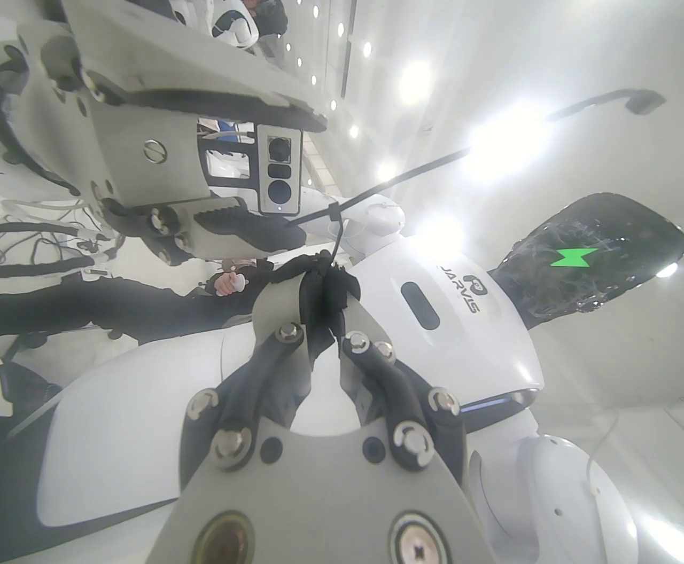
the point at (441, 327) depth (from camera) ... 29 cm
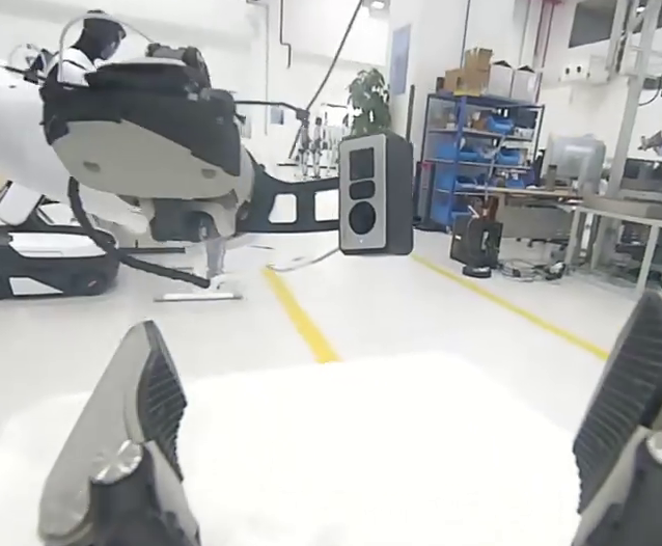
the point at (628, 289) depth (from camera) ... 350 cm
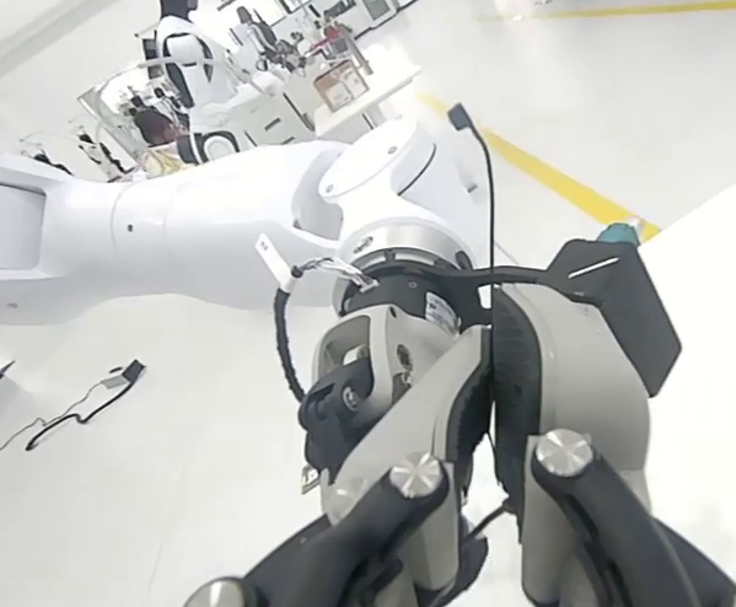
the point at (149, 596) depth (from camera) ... 181 cm
